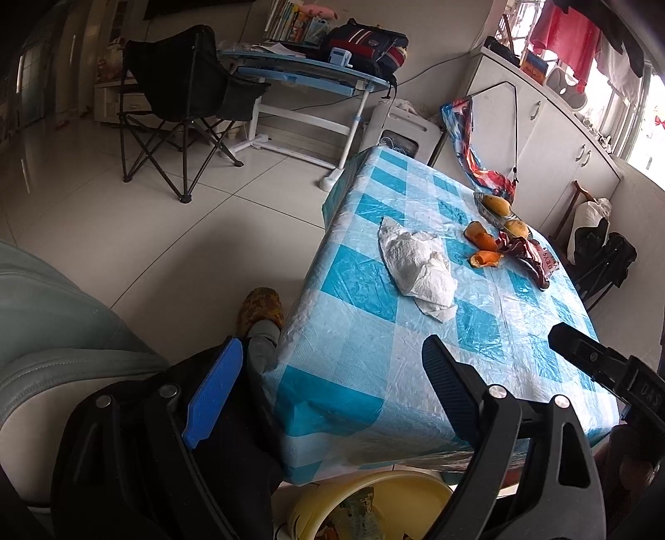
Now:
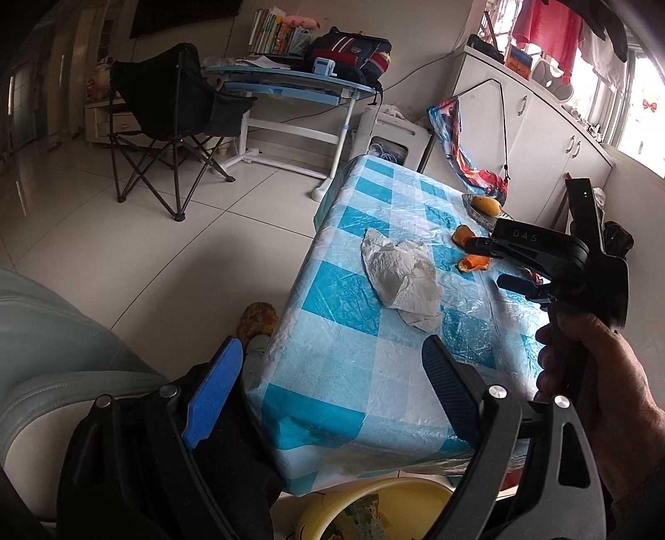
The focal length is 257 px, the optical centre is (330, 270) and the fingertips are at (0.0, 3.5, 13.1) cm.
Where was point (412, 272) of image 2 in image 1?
[429, 261]
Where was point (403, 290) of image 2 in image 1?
[421, 279]
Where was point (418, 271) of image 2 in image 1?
[435, 262]
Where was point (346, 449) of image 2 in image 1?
[357, 438]
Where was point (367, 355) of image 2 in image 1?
[385, 341]
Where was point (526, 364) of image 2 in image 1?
[532, 362]
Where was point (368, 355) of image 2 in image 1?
[386, 341]
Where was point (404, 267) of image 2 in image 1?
[421, 256]
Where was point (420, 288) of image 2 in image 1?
[437, 277]
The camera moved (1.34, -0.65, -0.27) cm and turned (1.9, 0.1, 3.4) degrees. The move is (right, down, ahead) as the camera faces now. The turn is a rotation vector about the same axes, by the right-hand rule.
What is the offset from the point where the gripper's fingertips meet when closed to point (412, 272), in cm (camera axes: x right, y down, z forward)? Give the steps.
Same point in image 1: (429, 261)
Lens distortion: too large to triangulate
Depth by eye ≈ 20.6 cm
Right of the camera ≈ 6.8 cm
Down from the camera ≈ 0.2 cm
Offset = (right, down, depth) - fingertips = (6.8, 0.2, 20.6) - (0.0, 3.5, 13.1) = (6.8, -3.3, 7.5) cm
Between the fingers? no
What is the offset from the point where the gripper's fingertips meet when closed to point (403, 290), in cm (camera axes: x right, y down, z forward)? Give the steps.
Same point in image 1: (421, 279)
Lens distortion: too large to triangulate
Depth by eye ≈ 18.8 cm
Right of the camera ≈ 5.5 cm
Down from the camera ≈ 1.6 cm
Offset = (right, down, depth) - fingertips = (5.5, 1.6, 18.8) - (0.0, 3.5, 13.1) = (5.5, -1.9, 5.7) cm
Between the fingers? no
